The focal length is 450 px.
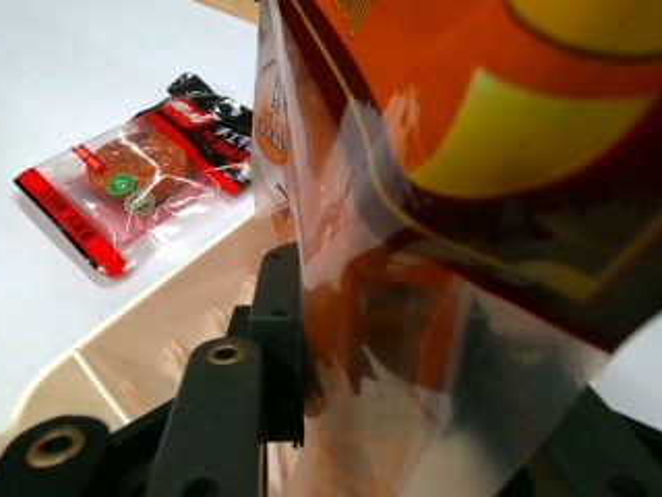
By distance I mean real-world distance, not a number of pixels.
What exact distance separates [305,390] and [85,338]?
4.67 inches

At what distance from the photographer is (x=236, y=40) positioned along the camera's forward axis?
1.410ft

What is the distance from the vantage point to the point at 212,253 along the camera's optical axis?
194 millimetres

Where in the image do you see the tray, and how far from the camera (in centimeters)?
[143, 353], 18.5 centimeters

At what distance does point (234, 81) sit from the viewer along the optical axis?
382mm

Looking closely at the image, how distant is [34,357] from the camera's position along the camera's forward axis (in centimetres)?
21.3

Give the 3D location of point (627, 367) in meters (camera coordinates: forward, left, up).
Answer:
(0.226, -0.145, -0.058)

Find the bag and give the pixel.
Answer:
(497, 208)

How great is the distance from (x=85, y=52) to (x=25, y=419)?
38.0cm

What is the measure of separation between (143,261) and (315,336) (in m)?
0.20

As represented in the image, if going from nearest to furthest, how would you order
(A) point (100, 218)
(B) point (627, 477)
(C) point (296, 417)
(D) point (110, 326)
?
(B) point (627, 477)
(C) point (296, 417)
(D) point (110, 326)
(A) point (100, 218)

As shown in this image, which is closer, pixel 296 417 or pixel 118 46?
pixel 296 417

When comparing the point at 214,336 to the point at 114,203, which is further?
the point at 114,203

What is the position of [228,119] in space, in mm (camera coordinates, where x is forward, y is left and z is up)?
(325, 75, 95)

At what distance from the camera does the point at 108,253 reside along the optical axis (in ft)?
0.81

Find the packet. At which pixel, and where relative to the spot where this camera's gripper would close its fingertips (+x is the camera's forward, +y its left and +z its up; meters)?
[135, 168], offset (0.160, 0.125, 0.056)

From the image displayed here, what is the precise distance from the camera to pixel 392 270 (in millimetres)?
57

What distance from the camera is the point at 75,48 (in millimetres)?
412

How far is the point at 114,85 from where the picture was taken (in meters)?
0.37

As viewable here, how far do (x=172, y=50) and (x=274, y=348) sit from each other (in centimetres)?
41.6
